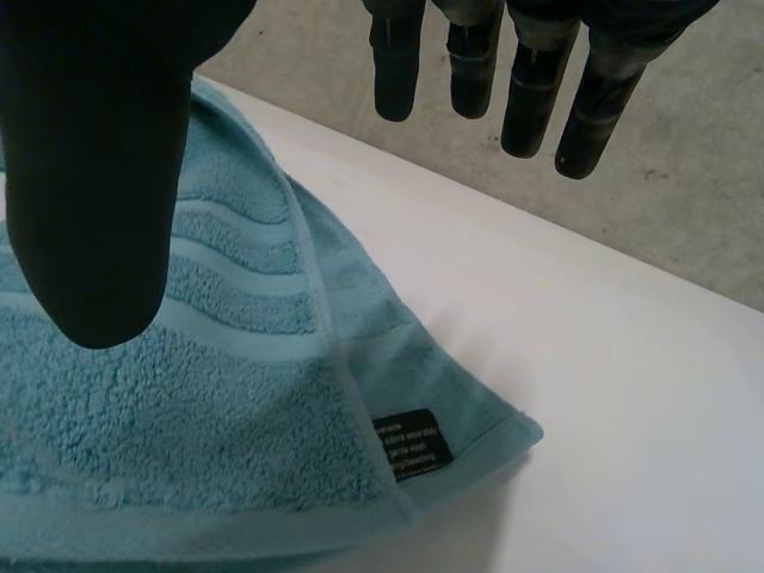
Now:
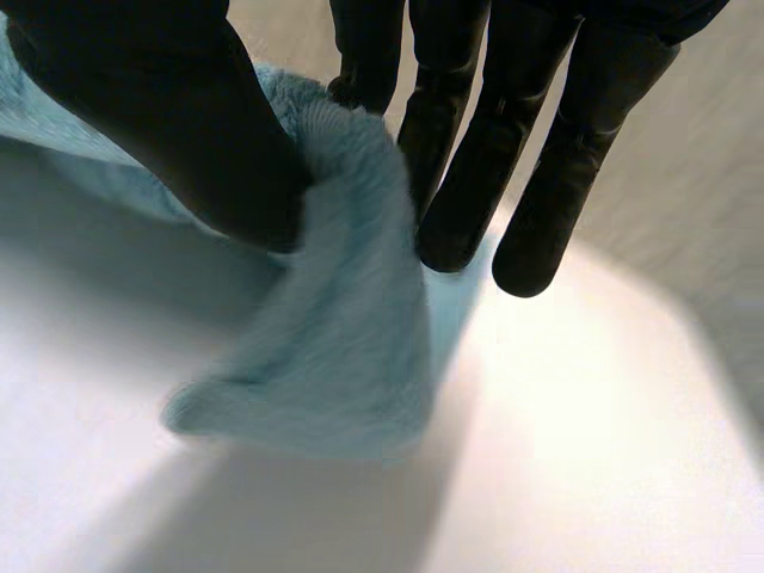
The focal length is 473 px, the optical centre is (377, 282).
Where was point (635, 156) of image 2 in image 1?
[729, 166]
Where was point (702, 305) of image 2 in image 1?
out of view
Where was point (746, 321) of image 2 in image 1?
out of view
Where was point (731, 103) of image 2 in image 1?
out of view
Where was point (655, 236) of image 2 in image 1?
[762, 247]
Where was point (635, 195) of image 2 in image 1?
[733, 206]
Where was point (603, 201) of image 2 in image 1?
[697, 216]
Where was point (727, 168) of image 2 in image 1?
out of view
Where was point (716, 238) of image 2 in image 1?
out of view
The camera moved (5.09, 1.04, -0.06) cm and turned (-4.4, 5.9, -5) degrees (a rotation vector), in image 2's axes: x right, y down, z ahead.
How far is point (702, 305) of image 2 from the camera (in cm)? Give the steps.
In image 1: out of view, so can't triangulate
Depth ≈ 62.9 cm
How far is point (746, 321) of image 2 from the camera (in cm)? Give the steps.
In image 1: out of view, so can't triangulate
Depth ≈ 61.8 cm
